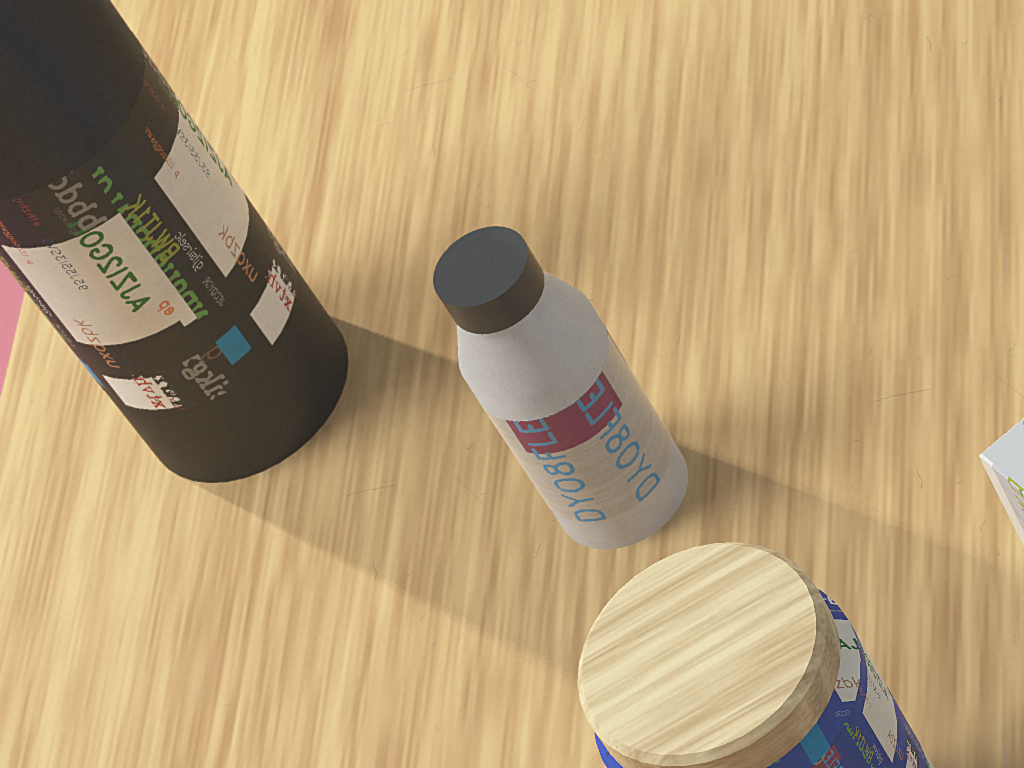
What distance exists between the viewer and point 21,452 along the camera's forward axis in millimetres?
1189

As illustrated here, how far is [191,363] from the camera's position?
1095mm

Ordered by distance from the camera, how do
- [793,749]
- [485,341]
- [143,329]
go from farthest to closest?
1. [143,329]
2. [485,341]
3. [793,749]

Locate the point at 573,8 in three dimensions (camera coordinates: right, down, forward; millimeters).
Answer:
(22, -135, 1217)

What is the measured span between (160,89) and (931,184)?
0.249 metres

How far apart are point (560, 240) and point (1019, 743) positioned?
10.87 inches

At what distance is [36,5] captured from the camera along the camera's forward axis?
3.295 feet

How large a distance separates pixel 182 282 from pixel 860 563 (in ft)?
0.764

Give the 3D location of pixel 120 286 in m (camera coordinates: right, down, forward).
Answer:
(-0.123, -0.031, 1.065)

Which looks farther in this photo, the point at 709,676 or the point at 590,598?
the point at 590,598

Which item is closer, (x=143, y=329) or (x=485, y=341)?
(x=485, y=341)

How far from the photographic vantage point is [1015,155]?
3.572 ft

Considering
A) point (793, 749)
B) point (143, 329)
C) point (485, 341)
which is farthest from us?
point (143, 329)

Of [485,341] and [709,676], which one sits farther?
[485,341]

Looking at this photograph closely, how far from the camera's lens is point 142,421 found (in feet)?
3.689

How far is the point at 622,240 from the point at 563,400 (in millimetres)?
145

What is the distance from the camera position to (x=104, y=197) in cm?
104.0

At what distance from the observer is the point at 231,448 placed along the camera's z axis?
1.126 metres

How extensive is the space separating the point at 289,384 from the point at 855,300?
0.189 m

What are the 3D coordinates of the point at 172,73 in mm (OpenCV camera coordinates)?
(-128, -117, 1285)

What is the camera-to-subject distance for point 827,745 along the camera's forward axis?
84.2cm

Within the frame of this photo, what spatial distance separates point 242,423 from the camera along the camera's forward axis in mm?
1119

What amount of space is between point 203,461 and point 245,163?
0.488 feet
